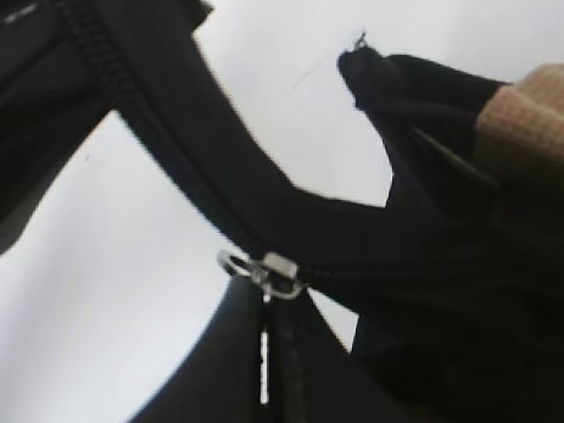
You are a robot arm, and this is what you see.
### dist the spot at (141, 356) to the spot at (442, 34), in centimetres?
26.5 centimetres

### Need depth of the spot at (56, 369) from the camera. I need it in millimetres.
405 millimetres

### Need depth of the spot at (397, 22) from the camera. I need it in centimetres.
34.3 centimetres

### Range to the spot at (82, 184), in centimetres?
41.2 centimetres

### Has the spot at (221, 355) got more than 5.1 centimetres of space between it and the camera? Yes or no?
yes

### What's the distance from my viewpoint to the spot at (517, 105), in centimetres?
13.1 centimetres

